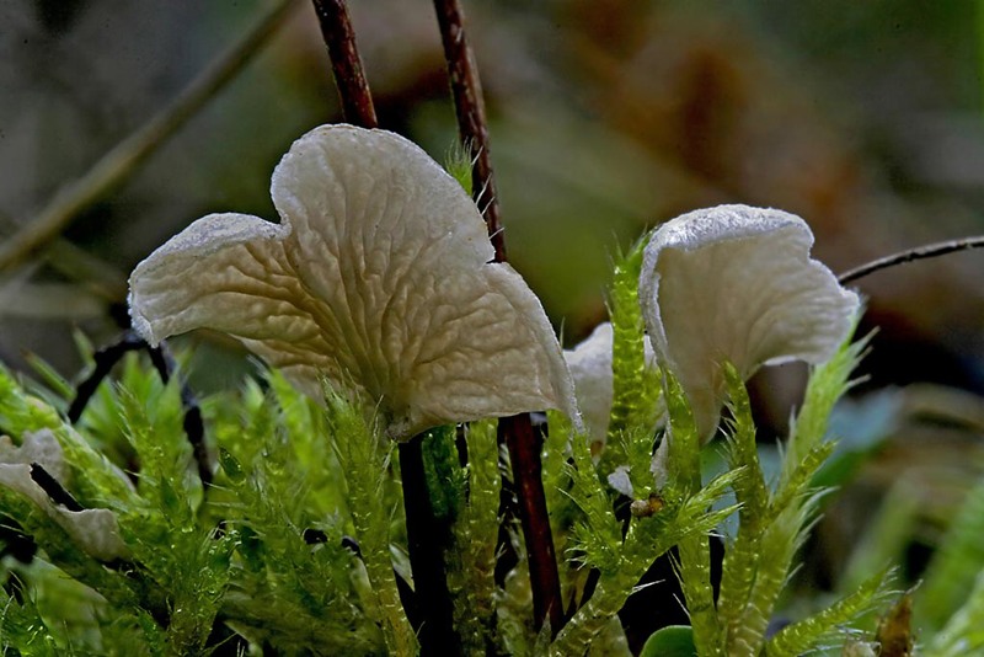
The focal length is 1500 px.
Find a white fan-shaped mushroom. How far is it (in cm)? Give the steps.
Pixel: (365, 288)
Opposite edges: (181, 233), (557, 351)
Apparent span = √((557 - 181)² + (351 - 233)²) = 394 px
Physical span ≈ 1.4 cm
Depth = focal length · physical span / apparent span = 1500 · 1.4 / 394 = 5.3 cm
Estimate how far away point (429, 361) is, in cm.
5.5
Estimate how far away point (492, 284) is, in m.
0.052
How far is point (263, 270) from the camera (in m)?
0.055
